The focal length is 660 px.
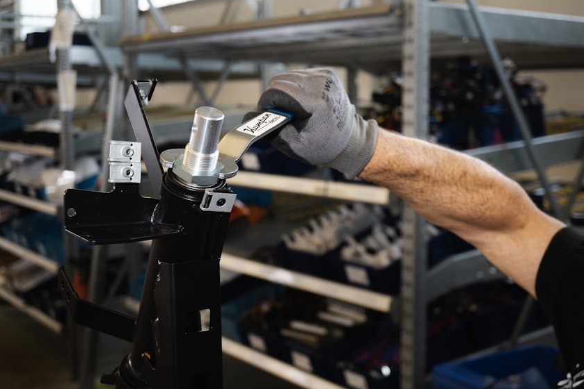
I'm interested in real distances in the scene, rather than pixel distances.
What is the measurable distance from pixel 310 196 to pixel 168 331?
3061 mm

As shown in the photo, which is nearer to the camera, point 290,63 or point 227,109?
point 290,63

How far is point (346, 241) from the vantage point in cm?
250

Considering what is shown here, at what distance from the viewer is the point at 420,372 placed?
84.3 inches

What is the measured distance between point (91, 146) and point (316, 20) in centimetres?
221

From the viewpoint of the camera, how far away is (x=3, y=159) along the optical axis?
4.55 metres

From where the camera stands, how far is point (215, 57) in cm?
359

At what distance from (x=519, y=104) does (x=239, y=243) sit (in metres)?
1.52

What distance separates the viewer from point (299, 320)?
2.75 meters

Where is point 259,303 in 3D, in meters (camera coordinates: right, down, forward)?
(-0.15, 0.50, 3.04)

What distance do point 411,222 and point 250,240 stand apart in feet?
4.88

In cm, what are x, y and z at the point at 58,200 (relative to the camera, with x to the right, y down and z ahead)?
(-125, 3, 361)

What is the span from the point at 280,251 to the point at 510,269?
4.15 ft

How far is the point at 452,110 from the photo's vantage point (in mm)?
2539

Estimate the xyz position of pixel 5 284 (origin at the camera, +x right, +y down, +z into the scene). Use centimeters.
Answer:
(-195, 61, 459)

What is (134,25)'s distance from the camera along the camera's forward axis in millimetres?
3219

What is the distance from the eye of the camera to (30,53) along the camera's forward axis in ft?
12.2

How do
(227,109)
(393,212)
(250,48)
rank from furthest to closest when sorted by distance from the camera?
(227,109)
(250,48)
(393,212)

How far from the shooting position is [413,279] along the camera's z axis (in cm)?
206

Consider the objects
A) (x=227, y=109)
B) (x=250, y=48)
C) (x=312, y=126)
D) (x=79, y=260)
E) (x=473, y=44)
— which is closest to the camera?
(x=312, y=126)

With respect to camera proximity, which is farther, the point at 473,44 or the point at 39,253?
the point at 39,253

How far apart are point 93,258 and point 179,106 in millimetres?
2357

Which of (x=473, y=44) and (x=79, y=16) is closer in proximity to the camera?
(x=473, y=44)
